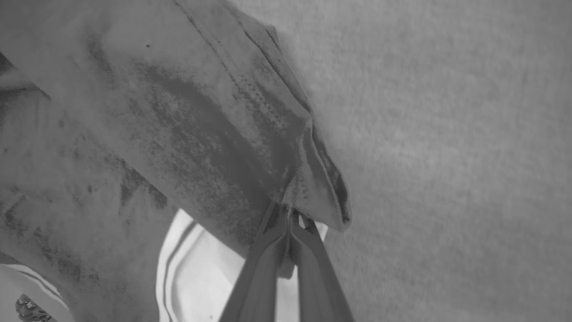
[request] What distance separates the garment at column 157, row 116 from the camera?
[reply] 14.5 cm
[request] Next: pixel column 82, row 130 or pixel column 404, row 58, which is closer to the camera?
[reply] pixel column 404, row 58
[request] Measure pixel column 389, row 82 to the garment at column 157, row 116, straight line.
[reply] 14.6 cm
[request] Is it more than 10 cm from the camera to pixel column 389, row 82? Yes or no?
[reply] yes
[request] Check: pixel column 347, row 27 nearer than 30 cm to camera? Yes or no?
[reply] yes
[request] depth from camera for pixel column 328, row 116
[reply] 12.7 cm
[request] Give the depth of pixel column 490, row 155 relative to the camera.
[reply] 11.4 cm
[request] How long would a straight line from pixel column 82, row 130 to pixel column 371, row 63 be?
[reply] 20.7 cm
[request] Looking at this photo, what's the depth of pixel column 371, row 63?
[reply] 12.6 cm
